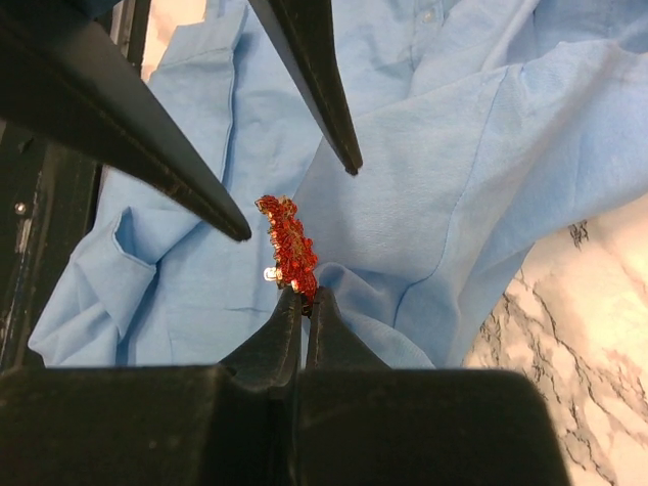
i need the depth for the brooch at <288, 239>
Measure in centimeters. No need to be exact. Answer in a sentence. The depth is 13 centimetres.
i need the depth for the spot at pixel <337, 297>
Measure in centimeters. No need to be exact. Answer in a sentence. The depth is 16 centimetres.
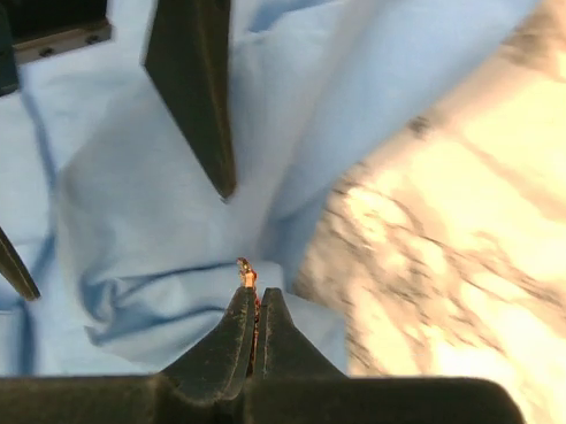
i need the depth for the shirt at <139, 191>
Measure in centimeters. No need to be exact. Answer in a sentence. The depth is 23 centimetres.
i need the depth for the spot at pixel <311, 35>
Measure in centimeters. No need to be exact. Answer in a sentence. The depth is 22 centimetres.
